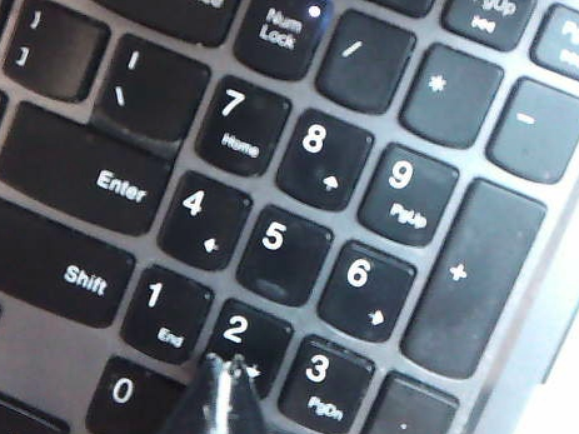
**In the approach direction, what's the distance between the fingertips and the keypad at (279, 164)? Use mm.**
Something like 23 mm.

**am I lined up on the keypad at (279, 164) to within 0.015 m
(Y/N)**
N

